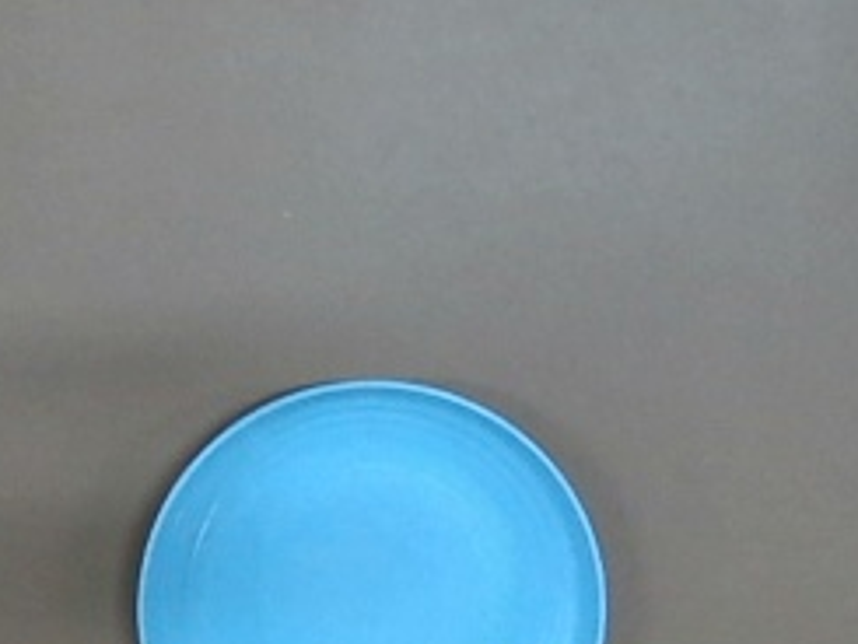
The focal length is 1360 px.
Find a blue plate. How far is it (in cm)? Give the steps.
Location: (369, 568)
Endpoints: (141, 609), (604, 609)
Size in the image = 604 - 141 = 463 px
Actual size ≈ 19.4 cm
Distance from the camera = focal length × actual size / size in the image = 1360 × 19.4 / 463 = 57.0 cm
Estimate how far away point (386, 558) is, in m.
0.580
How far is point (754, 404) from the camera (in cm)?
58.3
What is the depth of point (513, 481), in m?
0.574
